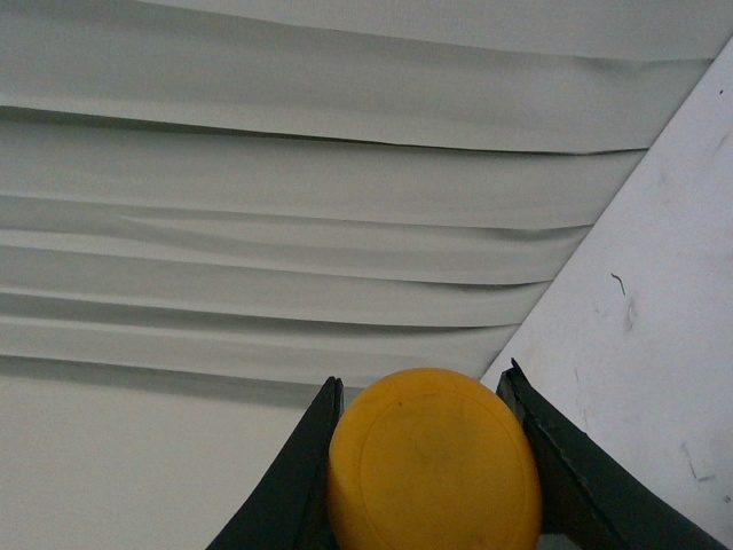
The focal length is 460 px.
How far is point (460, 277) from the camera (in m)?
0.58
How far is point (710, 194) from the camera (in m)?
0.34
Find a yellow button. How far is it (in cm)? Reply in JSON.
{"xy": [433, 472], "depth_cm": 7.4}
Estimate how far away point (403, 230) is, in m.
0.49
